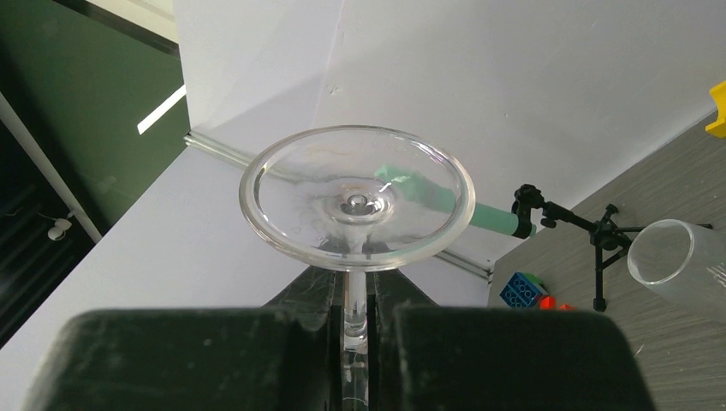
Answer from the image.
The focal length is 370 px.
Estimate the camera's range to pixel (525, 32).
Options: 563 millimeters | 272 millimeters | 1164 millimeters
563 millimeters
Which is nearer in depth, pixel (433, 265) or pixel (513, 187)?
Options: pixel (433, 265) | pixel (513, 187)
pixel (513, 187)
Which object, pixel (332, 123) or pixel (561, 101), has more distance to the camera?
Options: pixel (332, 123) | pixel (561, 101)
pixel (332, 123)
